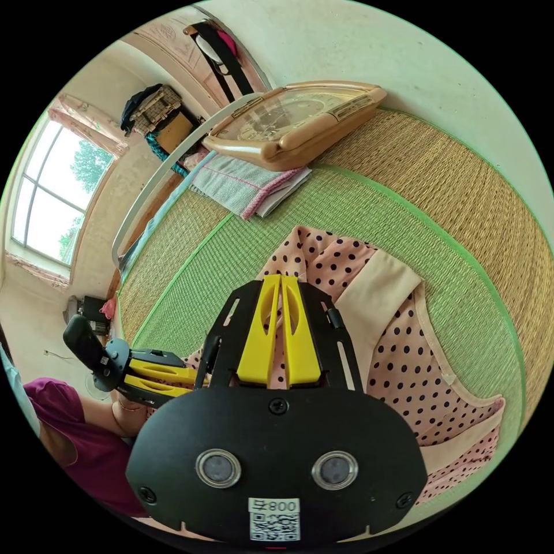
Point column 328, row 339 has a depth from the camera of 7.3 centimetres.
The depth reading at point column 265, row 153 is 17.2 centimetres.
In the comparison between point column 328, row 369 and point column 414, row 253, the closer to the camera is point column 328, row 369.
